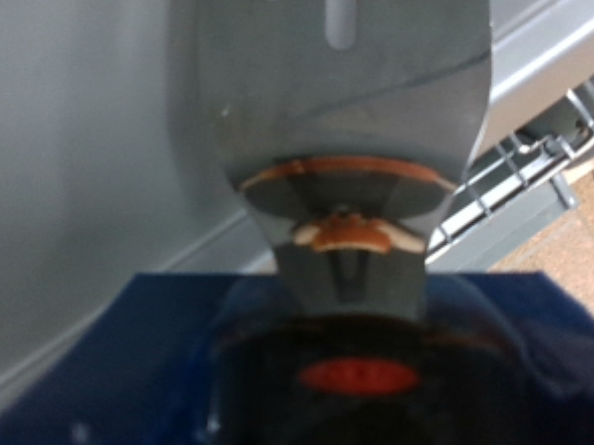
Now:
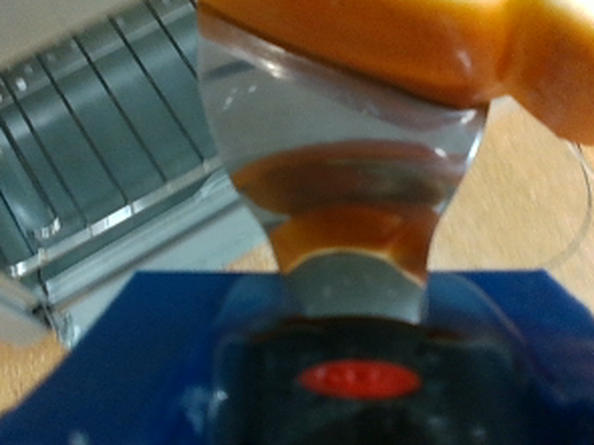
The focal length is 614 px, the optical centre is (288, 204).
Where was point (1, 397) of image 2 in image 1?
out of view
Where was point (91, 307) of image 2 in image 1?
out of view
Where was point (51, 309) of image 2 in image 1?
out of view
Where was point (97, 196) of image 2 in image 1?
out of view
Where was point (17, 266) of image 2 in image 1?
out of view
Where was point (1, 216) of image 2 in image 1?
out of view
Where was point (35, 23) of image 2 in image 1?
out of view
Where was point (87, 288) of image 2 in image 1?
out of view
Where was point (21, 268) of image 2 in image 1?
out of view
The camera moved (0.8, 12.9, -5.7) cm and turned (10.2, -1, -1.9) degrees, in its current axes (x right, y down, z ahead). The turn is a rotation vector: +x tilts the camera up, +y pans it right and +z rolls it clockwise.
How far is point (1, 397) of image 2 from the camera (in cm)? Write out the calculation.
Match in image 1: out of view, so can't triangulate
Depth ≈ 35.5 cm
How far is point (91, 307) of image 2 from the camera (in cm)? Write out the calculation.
Match in image 1: out of view, so can't triangulate
Depth ≈ 30.1 cm
